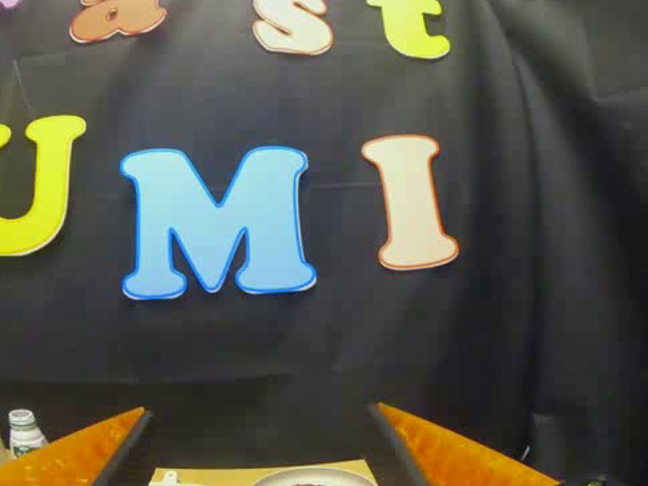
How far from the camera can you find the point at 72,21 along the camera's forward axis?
699mm

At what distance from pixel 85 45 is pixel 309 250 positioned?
2.155ft

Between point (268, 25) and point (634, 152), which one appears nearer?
point (634, 152)

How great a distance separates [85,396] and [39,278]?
0.26m

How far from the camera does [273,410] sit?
2.393 feet

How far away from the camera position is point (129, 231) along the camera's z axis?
2.299 ft

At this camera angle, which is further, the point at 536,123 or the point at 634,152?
the point at 536,123

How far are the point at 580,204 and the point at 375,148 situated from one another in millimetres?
433

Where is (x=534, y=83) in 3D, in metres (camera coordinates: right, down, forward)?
(0.482, -0.402, 0.836)

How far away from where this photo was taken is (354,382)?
0.77 meters

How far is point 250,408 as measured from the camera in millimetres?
721

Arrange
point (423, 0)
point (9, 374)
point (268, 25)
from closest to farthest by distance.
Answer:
point (9, 374), point (268, 25), point (423, 0)

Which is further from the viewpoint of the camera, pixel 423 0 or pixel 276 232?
pixel 423 0

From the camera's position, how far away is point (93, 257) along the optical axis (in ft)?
2.24

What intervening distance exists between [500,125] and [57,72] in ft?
3.03

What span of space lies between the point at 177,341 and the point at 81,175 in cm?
38.4

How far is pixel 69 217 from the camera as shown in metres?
0.68

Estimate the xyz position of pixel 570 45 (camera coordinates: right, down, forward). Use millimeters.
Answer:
(535, -465, 720)

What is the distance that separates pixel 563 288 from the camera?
0.78 meters

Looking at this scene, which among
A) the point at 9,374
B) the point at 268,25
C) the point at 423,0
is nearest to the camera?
the point at 9,374

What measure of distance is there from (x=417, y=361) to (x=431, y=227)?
29.5 centimetres

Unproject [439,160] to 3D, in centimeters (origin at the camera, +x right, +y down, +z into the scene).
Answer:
(23.5, -18.8, 84.2)

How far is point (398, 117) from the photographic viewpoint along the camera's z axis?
833 millimetres
